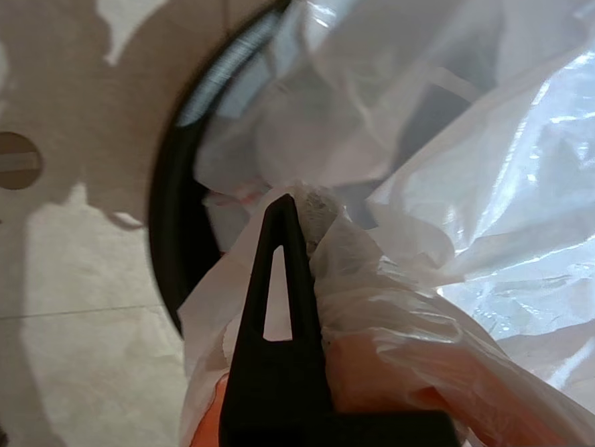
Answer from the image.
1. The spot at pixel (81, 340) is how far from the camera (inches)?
18.9
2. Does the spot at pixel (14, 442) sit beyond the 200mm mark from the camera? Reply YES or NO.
YES
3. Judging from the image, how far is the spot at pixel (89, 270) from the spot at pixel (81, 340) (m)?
0.100
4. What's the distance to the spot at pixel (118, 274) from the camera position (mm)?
451
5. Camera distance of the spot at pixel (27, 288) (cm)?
42.9
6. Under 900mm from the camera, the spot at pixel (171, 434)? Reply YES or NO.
YES
